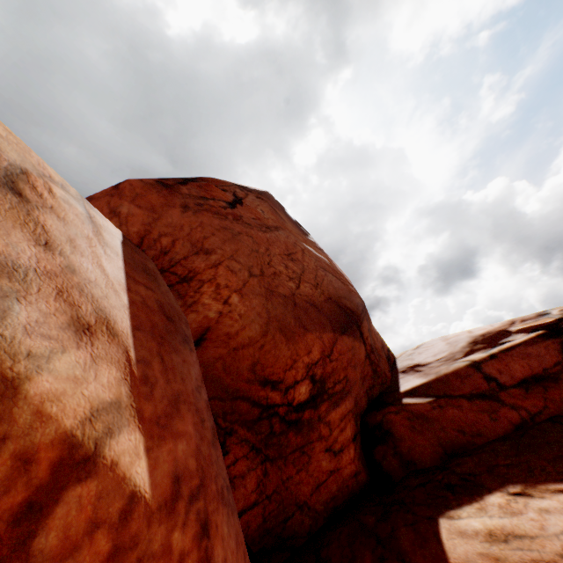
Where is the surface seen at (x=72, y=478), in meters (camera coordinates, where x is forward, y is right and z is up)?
(1.58, -1.17, -1.11)

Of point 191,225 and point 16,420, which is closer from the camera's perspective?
point 16,420

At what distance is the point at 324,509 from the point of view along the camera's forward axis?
730 cm

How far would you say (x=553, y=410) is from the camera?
7.89 m

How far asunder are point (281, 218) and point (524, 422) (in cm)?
1034

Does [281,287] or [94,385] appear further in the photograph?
[281,287]

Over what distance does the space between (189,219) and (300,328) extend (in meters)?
4.25

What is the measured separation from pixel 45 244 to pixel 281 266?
7.27 meters

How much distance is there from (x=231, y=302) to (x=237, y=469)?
3943 millimetres

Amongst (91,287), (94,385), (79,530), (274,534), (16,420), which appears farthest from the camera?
(274,534)

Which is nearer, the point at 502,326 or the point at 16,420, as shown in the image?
the point at 16,420

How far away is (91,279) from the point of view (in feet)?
8.25

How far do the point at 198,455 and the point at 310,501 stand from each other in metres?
5.89

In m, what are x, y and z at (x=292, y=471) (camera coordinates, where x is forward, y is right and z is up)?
(7.15, 0.28, -4.81)

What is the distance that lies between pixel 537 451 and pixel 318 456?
526 cm

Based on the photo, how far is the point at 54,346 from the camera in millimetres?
1780

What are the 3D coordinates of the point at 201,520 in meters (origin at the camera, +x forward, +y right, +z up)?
(2.51, -0.72, -2.13)

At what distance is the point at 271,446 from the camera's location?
23.1ft

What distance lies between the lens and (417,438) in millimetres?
7957

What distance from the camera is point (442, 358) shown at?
36.3ft

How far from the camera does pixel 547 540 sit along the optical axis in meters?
4.87

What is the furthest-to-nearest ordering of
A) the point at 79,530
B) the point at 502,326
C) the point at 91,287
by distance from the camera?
the point at 502,326
the point at 91,287
the point at 79,530

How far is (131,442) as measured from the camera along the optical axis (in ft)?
6.81
